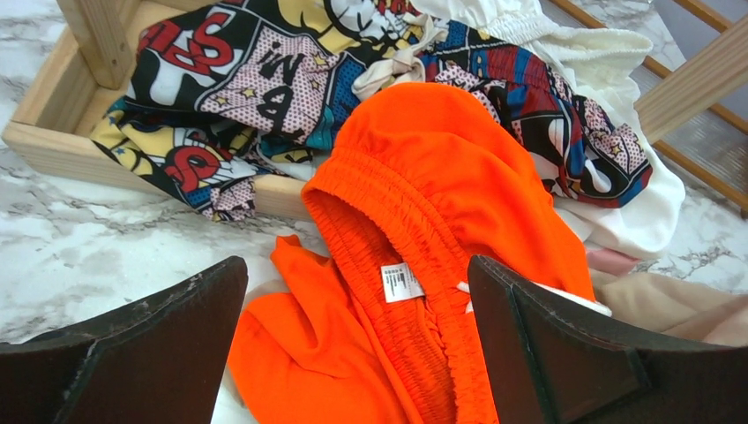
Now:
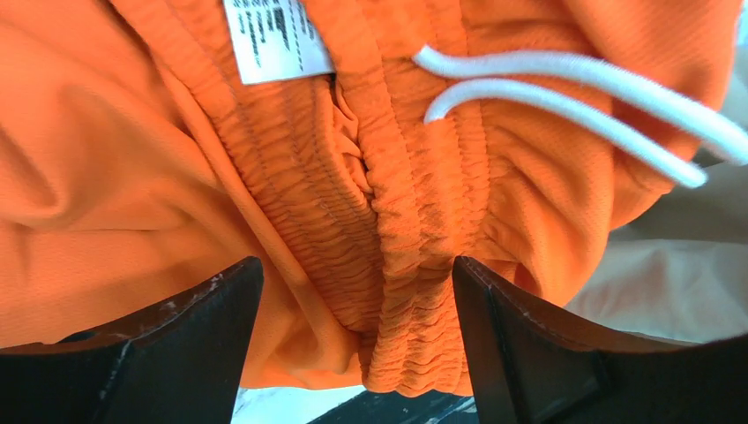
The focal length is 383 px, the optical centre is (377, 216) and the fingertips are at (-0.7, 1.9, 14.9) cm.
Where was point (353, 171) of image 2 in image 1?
[434, 337]
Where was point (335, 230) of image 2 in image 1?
[428, 371]
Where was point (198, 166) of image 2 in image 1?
[369, 342]
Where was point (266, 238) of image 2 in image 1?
[394, 380]
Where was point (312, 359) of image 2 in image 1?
out of view
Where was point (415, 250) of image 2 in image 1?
[469, 377]
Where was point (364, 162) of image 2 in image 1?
[439, 332]
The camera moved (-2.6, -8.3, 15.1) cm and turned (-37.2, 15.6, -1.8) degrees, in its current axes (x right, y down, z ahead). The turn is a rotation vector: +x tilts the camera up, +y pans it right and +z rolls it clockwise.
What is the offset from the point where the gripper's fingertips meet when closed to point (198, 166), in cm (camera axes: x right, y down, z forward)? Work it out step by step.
Match in image 1: (369, 342)
Lens distortion: small
With the camera's turn undone = (369, 342) rotated by (37.2, -15.6, 1.8) degrees = (257, 80)
Shift in y = 80 - 166 = -86 px
Pixels from centre = 80 - 216 = -136 px
Depth = (focal length * move down - pixels from centre * move ahead) / shift = (383 * (-8.3) - (-136) * 15.1) / (-86) = (-3178.9 - (-2053.6)) / (-86) = -1125.3 / (-86) = 13.1 cm
Right of the camera = (x - centre x) * depth / focal length = (198 - 377) * 13.1 / 383 = -6.1 cm
Down from the camera = (y - centre y) * depth / focal length = (166 - 216) * 13.1 / 383 = -1.7 cm
Offset = (right, down, depth) - fingertips = (-6.1, -1.7, 13.1) - (-0.7, 1.9, 14.9) = (-5.4, -3.6, -1.8) cm
Between the fingers? no
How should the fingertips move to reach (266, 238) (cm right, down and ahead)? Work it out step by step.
Match in image 1: (394, 380)
Lens distortion: small
With the camera's turn undone = (394, 380) rotated by (37.2, -15.6, 1.8) degrees = (285, 118)
Shift in y = 118 - 238 = -120 px
Pixels from centre = 118 - 216 = -98 px
Depth = (focal length * move down - pixels from centre * move ahead) / shift = (383 * (-8.3) - (-98) * 15.1) / (-120) = (-3178.9 - (-1479.8)) / (-120) = -1699.1 / (-120) = 14.2 cm
Right of the camera = (x - centre x) * depth / focal length = (266 - 377) * 14.2 / 383 = -4.1 cm
Down from the camera = (y - centre y) * depth / focal length = (238 - 216) * 14.2 / 383 = 0.8 cm
Offset = (right, down, depth) - fingertips = (-4.1, 0.8, 14.2) - (-0.7, 1.9, 14.9) = (-3.4, -1.1, -0.7) cm
Between the fingers? maybe
